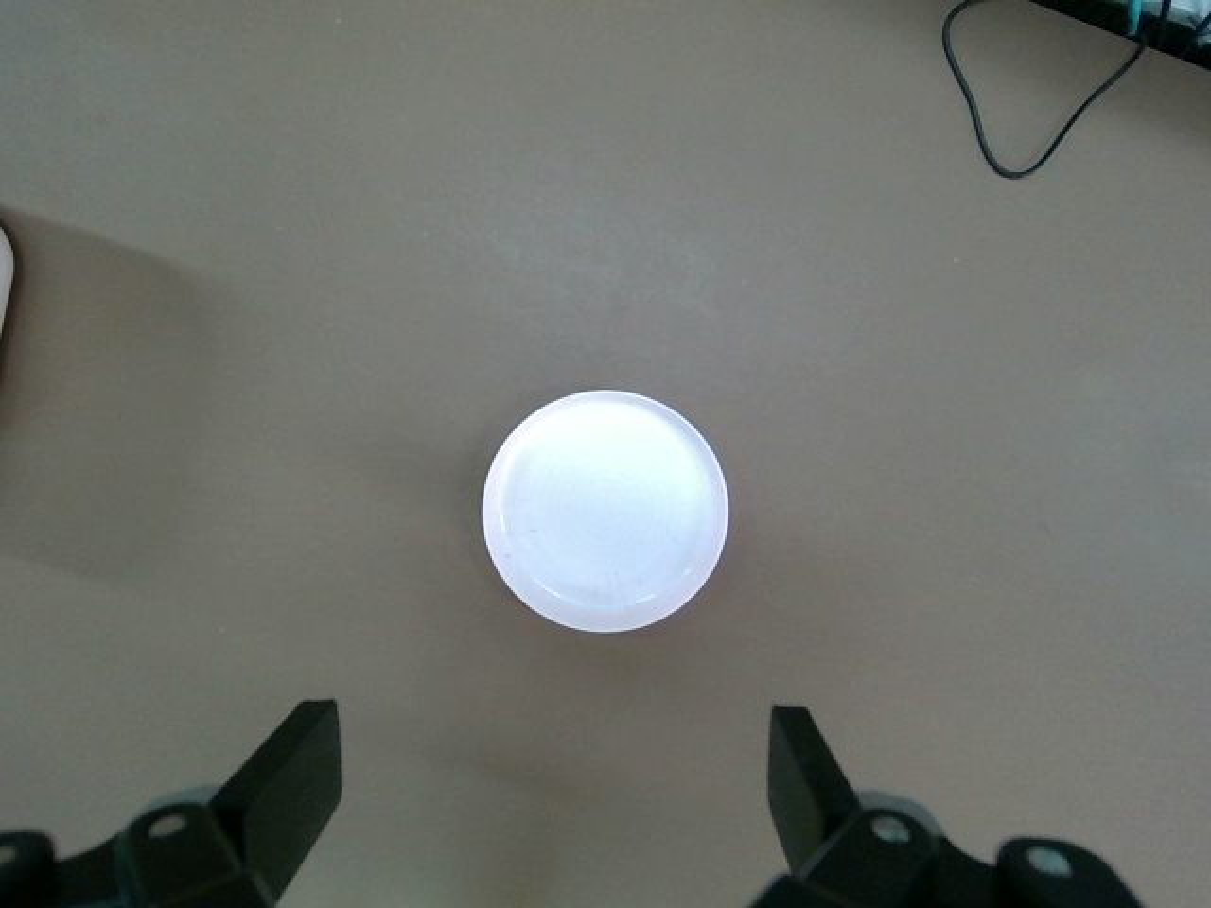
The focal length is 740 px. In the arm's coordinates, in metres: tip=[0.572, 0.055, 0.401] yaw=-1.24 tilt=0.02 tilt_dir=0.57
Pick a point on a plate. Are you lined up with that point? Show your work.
Plate: at (602, 490)
Spot straight below the gripper: (593, 484)
Error right in the image ≈ 0.007 m
Error up in the image ≈ -0.005 m
Image right, in the arm's axes = (cos(yaw), sin(yaw)) = (cos(-1.24), sin(-1.24)) = (0.325, -0.946)
Image up, in the arm's axes = (-sin(yaw), cos(yaw)) = (0.946, 0.325)
Move = error right × image right + error up × image up = 0.007 × (0.325, -0.946) + (-0.005) × (0.946, 0.325) = (-0.002, -0.008) m
Goal = tip + move = (0.572, 0.055) + (-0.002, -0.008) = (0.570, 0.047) m
Length of the move = √((-0.002)² + (-0.008)²) = 0.008 m
Lined up (within 0.02 m)? 0.008 < 0.02, so yes
